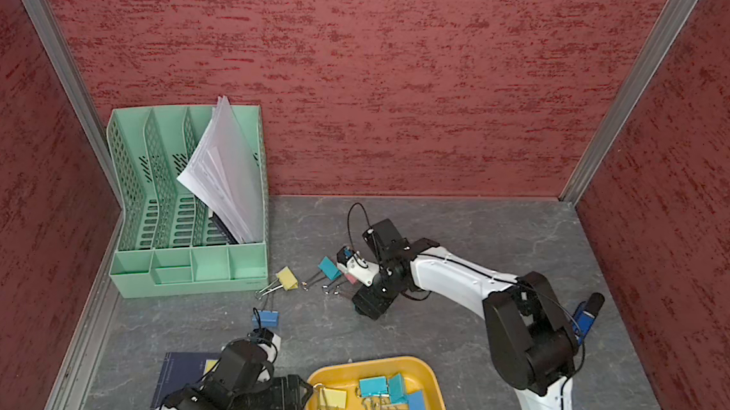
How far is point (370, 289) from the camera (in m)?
0.924
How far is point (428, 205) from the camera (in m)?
1.224
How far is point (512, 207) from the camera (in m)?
1.227
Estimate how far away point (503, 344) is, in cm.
57.9
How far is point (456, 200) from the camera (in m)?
1.243
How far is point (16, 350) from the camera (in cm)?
84.2
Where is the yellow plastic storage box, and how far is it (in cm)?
(375, 408), 87.8 cm
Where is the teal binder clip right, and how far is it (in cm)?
(397, 383), 88.6 cm
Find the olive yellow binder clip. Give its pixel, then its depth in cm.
(331, 398), 86.7 cm
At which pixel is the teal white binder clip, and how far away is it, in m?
(369, 387), 0.891 m
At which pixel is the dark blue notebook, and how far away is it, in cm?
(183, 368), 92.8 cm
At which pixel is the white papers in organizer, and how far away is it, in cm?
(224, 169), 95.8 cm
